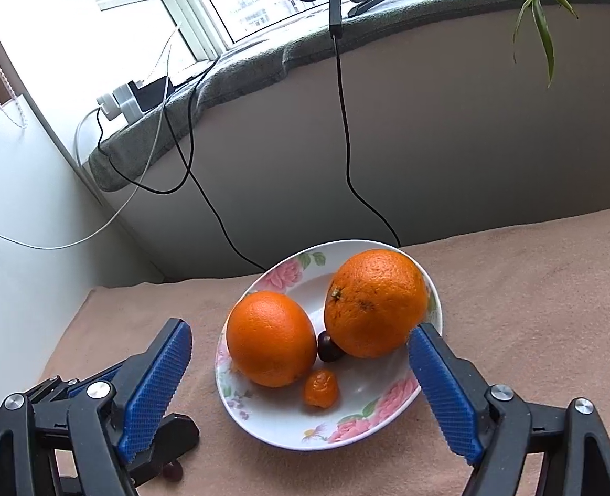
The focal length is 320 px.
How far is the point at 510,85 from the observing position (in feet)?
0.901

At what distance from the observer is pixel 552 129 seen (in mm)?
292

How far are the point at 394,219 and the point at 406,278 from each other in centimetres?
26.3

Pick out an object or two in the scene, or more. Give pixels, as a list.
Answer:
- dark cherry (330, 347)

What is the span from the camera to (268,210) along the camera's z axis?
0.465m

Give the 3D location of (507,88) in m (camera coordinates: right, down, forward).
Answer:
(0.230, -0.177, 0.278)

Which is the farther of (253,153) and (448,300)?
(253,153)

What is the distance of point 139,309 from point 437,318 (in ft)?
1.238

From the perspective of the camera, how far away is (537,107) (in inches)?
11.03

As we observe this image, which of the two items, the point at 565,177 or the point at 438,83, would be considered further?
the point at 565,177

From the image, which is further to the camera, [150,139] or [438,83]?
[150,139]

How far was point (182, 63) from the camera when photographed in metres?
0.923

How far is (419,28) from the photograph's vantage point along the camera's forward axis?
0.859ft

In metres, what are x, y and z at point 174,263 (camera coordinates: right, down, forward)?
(-0.267, 0.033, 0.626)

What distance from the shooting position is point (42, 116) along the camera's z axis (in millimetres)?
418

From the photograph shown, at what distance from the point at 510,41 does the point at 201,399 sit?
47.6cm

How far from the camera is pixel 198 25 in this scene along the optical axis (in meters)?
0.901

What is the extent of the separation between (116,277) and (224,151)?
36.8 centimetres
